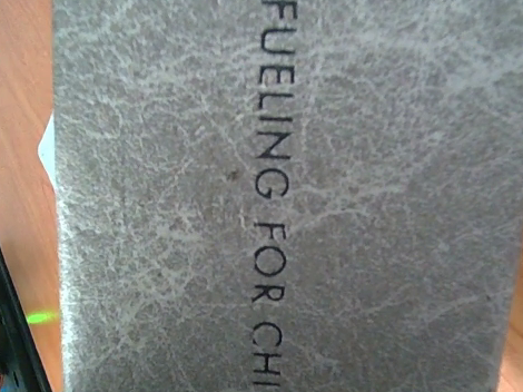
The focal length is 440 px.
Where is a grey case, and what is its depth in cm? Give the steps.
Pixel: (295, 167)
Edge pixels: (60, 246), (519, 246)
Apparent size = 519 − 60 = 459 px
Actual size ≈ 6.2 cm
Depth = focal length × actual size / apparent size = 440 × 6.2 / 459 = 5.9 cm
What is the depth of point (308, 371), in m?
0.061
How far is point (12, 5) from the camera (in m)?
0.377
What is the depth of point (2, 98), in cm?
40.8
